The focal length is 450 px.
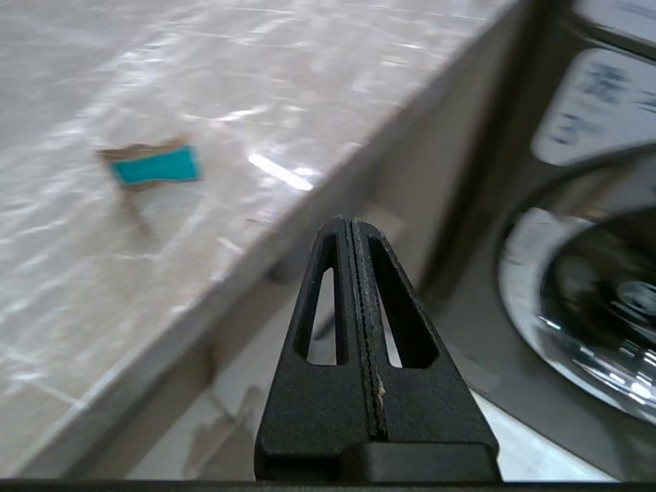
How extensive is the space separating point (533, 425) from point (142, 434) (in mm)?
854

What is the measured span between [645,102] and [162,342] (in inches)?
19.38

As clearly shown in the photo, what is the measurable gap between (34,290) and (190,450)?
43.4cm

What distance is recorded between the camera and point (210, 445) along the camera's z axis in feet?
2.039

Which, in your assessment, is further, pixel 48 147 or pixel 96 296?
pixel 48 147

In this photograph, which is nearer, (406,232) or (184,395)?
(184,395)

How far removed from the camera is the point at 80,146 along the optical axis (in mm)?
354

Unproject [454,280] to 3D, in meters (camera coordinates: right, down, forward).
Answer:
(0.241, 0.066, 0.857)

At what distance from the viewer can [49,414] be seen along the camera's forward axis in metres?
0.226

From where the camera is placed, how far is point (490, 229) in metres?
0.701

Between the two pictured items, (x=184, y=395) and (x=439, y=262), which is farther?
(x=439, y=262)

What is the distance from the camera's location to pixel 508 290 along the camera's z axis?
0.759m

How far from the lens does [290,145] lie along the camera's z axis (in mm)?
349

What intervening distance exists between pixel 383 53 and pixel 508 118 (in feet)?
0.752

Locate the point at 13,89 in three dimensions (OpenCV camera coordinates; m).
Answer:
(-0.300, -0.150, 0.406)

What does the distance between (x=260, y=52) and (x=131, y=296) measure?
28.0cm

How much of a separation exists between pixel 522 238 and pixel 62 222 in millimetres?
598

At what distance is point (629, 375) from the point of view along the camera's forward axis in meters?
0.741

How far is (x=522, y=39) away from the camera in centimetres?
51.9

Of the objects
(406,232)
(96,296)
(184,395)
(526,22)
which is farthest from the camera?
(406,232)

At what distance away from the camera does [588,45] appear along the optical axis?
0.440 m

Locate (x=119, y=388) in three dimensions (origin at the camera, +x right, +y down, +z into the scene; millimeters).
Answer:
(-117, 80, 240)

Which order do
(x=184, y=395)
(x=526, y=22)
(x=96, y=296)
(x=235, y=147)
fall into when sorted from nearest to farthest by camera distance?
(x=96, y=296), (x=235, y=147), (x=526, y=22), (x=184, y=395)
